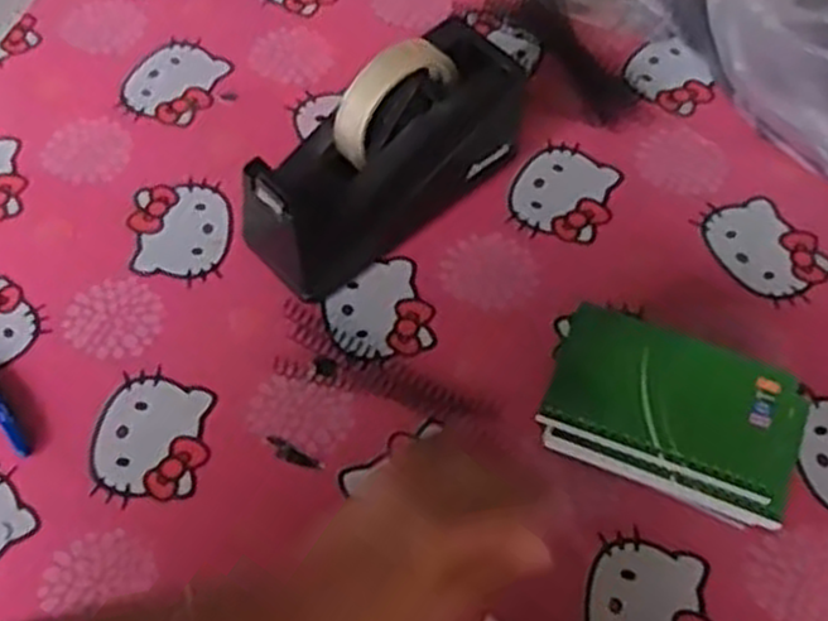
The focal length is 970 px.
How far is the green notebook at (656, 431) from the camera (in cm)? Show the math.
Edges: (553, 368), (797, 460)
Real size ≈ 14.8 cm
Apparent size = √((797 - 553)² + (460 - 368)²) = 261 px
Depth = focal length × real size / apparent size = 970 × 14.8 / 261 = 55.0 cm
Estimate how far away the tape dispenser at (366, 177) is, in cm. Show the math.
Edges: (257, 257), (509, 54)
Real size ≈ 22.0 cm
Apparent size = √((509 - 257)² + (257 - 54)²) = 324 px
Depth = focal length × real size / apparent size = 970 × 22.0 / 324 = 65.9 cm
